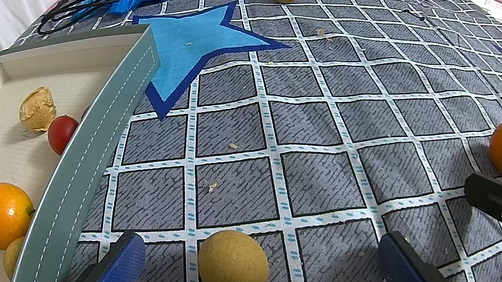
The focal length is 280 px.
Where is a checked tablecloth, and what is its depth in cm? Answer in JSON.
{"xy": [313, 129], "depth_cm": 15.3}
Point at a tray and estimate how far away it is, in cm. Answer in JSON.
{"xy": [87, 138], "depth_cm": 11.4}
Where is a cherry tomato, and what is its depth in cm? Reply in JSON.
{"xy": [62, 133], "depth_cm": 12.3}
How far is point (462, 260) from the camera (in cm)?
10.1
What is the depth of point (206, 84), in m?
0.18
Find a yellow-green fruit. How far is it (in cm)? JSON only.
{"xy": [232, 264], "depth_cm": 8.6}
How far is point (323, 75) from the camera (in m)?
0.18
